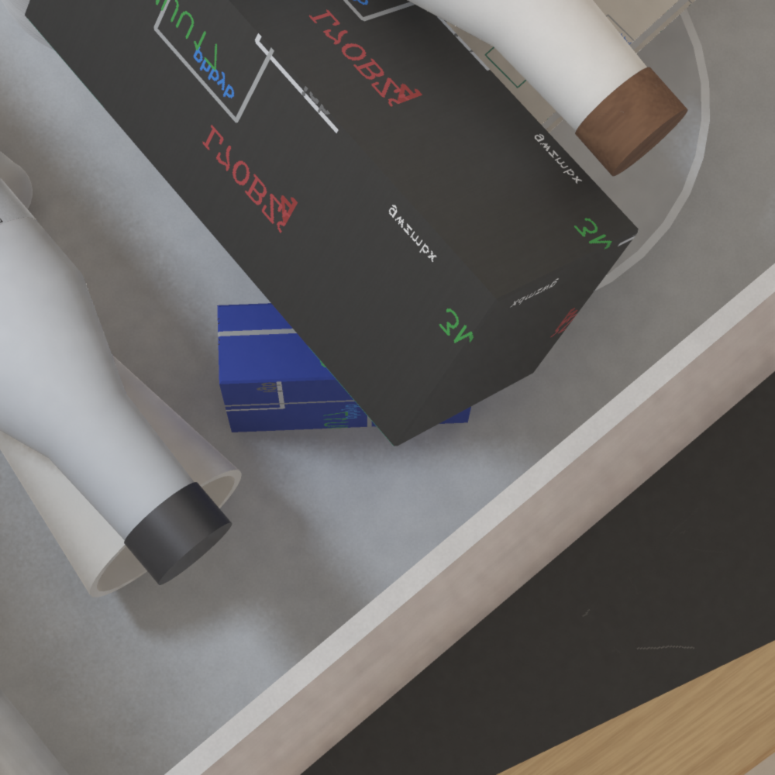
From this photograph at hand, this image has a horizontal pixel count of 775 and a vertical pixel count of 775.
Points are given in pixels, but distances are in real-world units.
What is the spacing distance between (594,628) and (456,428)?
0.284 feet

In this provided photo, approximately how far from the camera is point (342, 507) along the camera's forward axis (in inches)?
29.31

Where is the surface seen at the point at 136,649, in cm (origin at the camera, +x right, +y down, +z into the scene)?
(-8.8, 9.2, 73.1)

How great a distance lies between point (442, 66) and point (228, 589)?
0.207 meters

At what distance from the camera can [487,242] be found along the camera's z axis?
0.601m

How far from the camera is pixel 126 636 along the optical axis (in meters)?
0.732

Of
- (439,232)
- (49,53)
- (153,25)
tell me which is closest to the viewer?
(439,232)

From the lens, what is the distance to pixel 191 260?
0.767 metres

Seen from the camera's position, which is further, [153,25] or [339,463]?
[339,463]

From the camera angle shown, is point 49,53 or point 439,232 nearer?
point 439,232

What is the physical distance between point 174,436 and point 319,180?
0.119 m

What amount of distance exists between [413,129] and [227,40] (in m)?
0.063

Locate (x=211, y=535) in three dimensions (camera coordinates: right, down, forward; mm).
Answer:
(-55, 46, 650)

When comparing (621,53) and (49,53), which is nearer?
(621,53)

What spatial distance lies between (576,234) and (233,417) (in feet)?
0.537

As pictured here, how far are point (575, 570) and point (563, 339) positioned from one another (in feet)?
0.277

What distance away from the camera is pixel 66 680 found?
28.65 inches

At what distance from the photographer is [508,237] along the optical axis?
60.6cm

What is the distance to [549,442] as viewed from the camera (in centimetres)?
75.1

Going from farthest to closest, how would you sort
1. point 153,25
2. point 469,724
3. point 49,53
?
point 49,53
point 469,724
point 153,25

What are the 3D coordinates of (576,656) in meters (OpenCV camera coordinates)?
(0.067, 0.094, 0.735)

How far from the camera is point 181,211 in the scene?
2.530 ft

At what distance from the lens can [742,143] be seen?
0.781 metres
